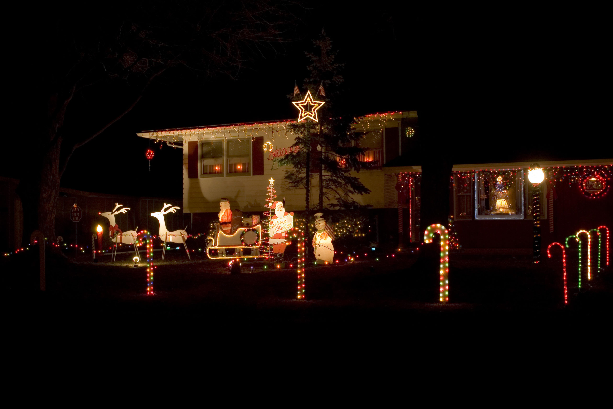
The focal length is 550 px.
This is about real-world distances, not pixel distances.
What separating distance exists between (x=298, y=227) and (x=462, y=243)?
558cm

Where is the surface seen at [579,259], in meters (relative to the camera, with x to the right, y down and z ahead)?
(4.47, 0.90, 9.05)

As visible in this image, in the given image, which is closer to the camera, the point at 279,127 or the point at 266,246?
the point at 266,246

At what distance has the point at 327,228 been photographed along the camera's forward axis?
15.0 meters

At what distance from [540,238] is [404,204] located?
602 centimetres

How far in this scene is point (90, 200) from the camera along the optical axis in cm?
2344

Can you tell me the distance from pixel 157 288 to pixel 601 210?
540 inches

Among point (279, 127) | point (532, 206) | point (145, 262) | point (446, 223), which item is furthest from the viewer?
point (279, 127)

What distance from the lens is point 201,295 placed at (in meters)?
10.1

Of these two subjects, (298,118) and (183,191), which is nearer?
(298,118)

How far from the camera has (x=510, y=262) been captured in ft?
46.6

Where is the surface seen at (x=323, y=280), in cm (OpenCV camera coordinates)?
(36, 161, 1168)

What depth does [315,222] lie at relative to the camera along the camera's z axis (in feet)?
49.4

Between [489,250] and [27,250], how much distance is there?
13118 millimetres

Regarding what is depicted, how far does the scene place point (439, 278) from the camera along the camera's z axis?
32.9 feet

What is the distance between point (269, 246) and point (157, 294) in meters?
6.58

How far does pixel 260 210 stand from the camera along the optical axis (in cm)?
2175

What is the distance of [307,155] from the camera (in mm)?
17844

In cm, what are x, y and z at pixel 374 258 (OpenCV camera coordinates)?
(182, 145, 1484)

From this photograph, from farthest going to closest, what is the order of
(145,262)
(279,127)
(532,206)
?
(279,127) > (145,262) > (532,206)

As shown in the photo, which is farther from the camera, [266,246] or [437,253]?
[266,246]

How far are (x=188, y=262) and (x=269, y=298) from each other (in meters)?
7.37

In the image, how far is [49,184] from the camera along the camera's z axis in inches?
571
